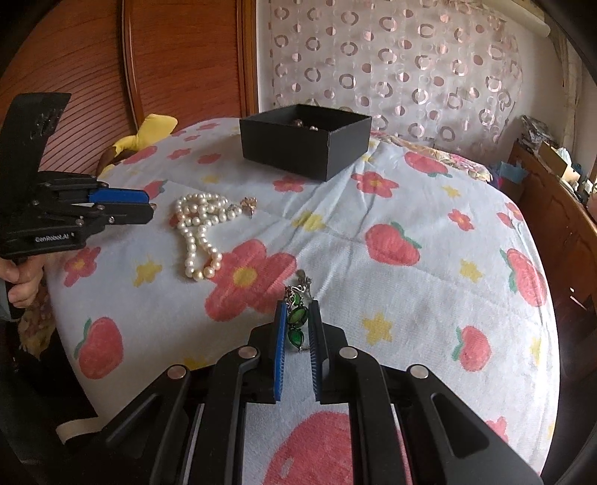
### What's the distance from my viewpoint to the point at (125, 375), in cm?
9.7

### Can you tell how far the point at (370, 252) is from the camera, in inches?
6.7

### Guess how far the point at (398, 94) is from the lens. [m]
1.457

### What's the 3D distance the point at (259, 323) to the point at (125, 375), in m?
0.097

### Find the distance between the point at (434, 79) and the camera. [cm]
119.9

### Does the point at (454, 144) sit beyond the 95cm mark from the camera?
Yes

